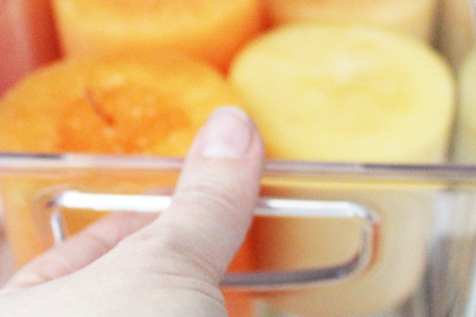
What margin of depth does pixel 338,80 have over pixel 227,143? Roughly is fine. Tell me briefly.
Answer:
Estimated 7 centimeters.
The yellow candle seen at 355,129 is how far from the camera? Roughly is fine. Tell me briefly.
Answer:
It's about 41 centimeters away.
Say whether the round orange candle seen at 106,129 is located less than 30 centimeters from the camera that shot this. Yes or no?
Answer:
No
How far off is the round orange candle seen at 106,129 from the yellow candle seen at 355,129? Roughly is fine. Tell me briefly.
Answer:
About 8 centimeters.
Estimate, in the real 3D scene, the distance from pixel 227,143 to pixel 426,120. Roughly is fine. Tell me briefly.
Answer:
The distance is about 8 centimeters.
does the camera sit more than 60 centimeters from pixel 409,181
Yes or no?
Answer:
No
